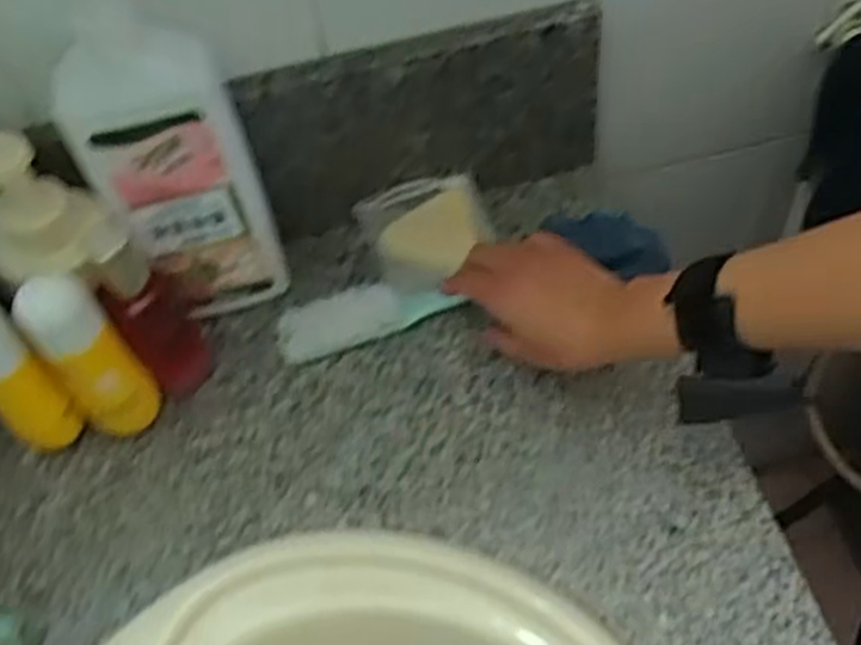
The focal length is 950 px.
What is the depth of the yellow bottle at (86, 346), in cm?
62.9
